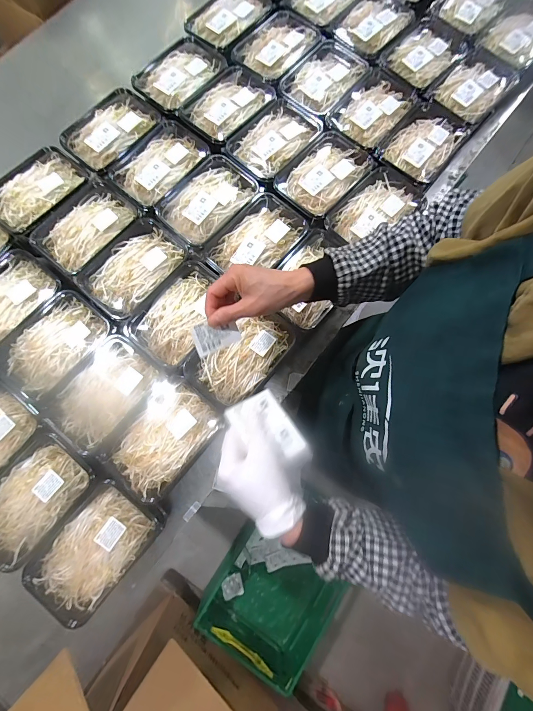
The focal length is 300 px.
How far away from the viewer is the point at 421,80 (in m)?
0.638

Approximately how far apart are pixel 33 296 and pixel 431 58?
0.938 metres

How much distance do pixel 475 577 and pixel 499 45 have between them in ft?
3.307

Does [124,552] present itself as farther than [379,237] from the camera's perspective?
Yes

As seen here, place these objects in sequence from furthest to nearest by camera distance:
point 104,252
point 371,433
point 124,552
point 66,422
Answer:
point 104,252, point 66,422, point 124,552, point 371,433

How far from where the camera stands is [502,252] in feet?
0.720

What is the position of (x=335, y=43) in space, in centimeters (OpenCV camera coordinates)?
(15.5, -69.8, 67.3)

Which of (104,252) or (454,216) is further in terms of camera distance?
(104,252)

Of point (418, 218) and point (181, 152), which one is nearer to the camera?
point (418, 218)

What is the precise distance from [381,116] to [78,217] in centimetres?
63.8

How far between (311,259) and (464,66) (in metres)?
0.562

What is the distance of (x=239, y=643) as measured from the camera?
110.1cm

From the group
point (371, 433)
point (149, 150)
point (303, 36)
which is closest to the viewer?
point (371, 433)

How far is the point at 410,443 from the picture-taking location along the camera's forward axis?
0.257 m

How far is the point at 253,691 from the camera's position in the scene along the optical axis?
1.041m

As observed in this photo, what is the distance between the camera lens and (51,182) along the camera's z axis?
1.905 feet

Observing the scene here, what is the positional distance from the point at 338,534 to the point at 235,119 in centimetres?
74.7

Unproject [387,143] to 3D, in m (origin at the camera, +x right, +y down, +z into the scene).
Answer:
(0.245, -0.430, 0.609)

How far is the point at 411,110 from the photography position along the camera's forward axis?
631mm

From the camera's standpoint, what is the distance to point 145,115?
0.632m

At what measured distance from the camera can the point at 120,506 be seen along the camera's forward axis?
474mm

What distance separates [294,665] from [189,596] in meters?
0.472

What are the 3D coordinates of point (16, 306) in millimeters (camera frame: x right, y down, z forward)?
(-434, -85, 523)
